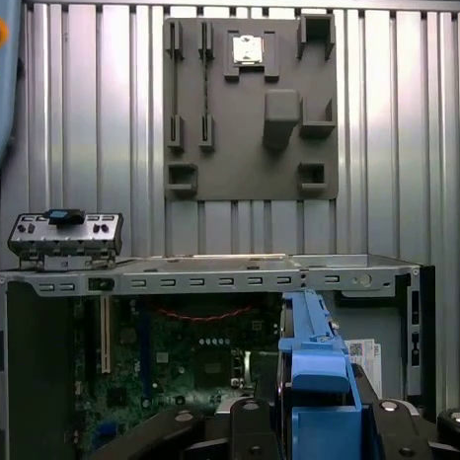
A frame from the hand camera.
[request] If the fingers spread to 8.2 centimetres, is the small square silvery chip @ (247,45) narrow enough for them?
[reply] yes
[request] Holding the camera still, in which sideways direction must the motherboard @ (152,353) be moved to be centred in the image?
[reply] right
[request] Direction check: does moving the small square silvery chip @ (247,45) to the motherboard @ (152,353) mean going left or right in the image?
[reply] left
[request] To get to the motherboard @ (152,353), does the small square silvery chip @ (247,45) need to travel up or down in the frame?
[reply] down
